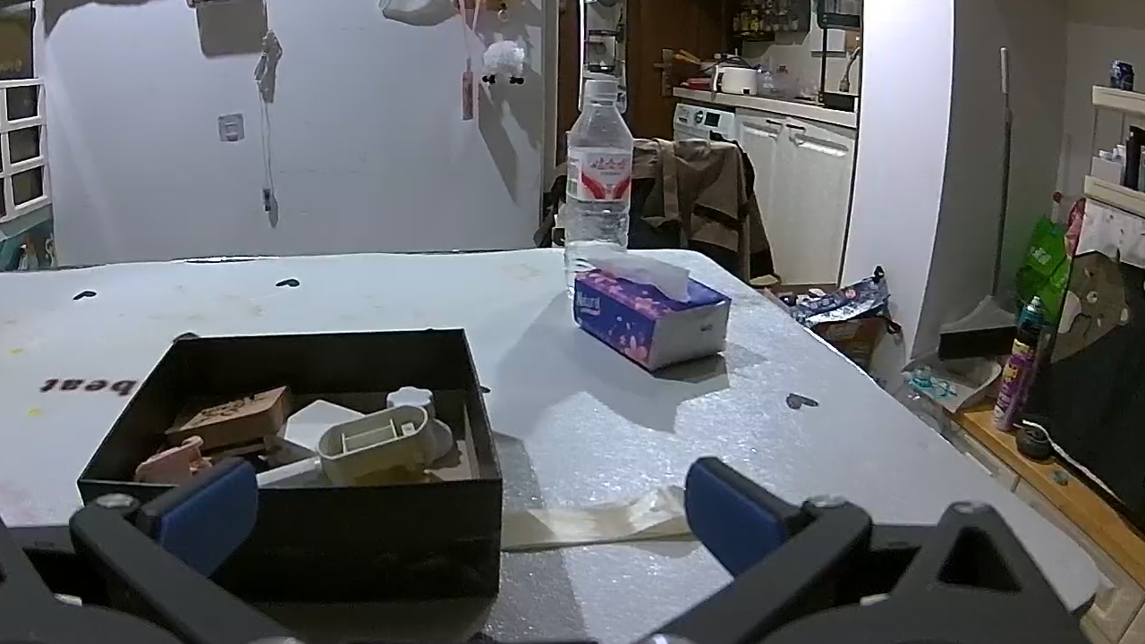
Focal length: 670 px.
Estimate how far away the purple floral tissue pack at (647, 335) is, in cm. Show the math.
Physical size ≈ 6.7 cm
Edges: (644, 367), (653, 287)
Apparent size = sqrt((653 - 644)^2 + (367 - 287)^2) = 81 px
Distance = focal length * physical size / apparent size = 670 * 6.7 / 81 = 55.4 cm
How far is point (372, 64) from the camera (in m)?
1.292
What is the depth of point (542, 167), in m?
1.399
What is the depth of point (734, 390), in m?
0.490
